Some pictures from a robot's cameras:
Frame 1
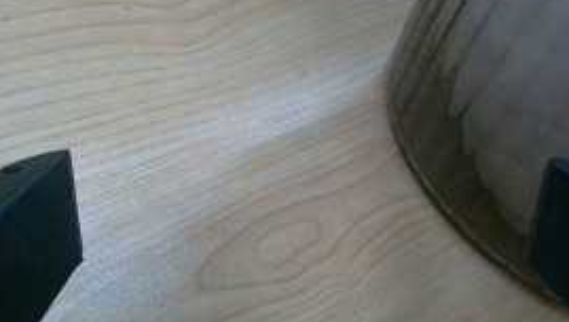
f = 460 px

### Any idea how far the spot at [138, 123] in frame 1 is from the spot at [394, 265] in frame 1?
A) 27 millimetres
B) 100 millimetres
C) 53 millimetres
B) 100 millimetres

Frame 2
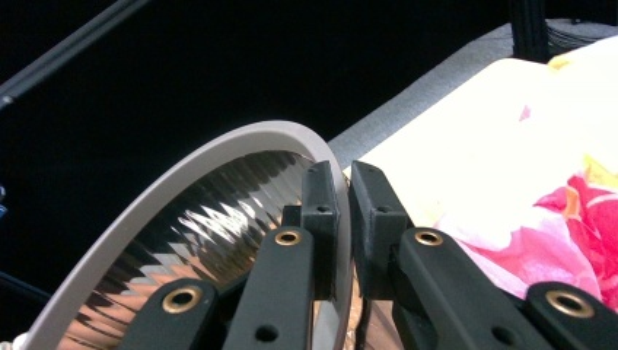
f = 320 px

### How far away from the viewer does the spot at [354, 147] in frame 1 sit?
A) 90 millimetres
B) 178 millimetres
B) 178 millimetres

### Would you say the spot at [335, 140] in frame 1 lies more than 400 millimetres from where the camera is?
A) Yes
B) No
B) No

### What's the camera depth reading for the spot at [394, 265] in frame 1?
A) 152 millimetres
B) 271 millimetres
A) 152 millimetres

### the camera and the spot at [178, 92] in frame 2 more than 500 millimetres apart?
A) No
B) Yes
B) Yes

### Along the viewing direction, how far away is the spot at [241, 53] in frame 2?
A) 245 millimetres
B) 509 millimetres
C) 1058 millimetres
C) 1058 millimetres

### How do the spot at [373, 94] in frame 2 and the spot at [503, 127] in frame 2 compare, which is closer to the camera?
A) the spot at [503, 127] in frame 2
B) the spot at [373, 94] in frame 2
A) the spot at [503, 127] in frame 2

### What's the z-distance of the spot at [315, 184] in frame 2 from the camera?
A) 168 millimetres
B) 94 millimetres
B) 94 millimetres

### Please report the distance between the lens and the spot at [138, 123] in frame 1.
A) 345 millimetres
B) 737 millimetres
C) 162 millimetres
C) 162 millimetres

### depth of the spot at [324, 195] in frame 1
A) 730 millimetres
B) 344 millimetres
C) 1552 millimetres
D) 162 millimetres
D) 162 millimetres

